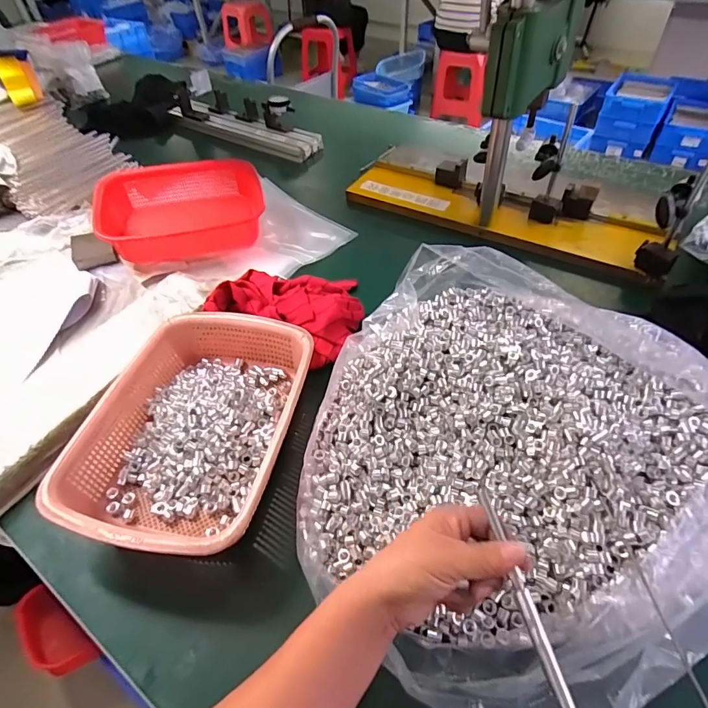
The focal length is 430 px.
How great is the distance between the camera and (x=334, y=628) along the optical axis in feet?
1.044

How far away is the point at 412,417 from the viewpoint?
0.498 meters

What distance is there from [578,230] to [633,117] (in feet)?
6.349

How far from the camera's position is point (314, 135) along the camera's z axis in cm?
102.4

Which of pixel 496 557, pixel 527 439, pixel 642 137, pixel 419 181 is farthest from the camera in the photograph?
pixel 642 137

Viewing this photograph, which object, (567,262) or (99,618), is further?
(567,262)

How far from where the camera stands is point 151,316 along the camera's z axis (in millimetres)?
641

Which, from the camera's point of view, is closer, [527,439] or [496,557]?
[496,557]

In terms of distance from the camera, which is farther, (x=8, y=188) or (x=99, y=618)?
(x=8, y=188)

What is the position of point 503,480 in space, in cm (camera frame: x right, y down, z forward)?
(15.5, 13.1, 44.5)

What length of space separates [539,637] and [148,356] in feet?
1.635

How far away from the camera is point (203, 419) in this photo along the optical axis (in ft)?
1.633

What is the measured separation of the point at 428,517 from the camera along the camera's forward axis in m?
0.352

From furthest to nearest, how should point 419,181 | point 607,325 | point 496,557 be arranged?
point 419,181
point 607,325
point 496,557

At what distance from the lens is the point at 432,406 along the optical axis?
502mm

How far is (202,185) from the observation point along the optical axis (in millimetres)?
862

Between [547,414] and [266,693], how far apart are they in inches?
14.28

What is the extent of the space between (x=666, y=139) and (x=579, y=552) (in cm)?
258.5

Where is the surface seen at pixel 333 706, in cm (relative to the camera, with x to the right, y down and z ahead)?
(-1.5, 25.2, 30.7)

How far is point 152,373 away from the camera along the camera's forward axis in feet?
1.795

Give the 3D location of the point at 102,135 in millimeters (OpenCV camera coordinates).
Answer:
(-588, -511, 1007)

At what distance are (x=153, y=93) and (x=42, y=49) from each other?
0.343m

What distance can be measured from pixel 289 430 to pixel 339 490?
114 millimetres
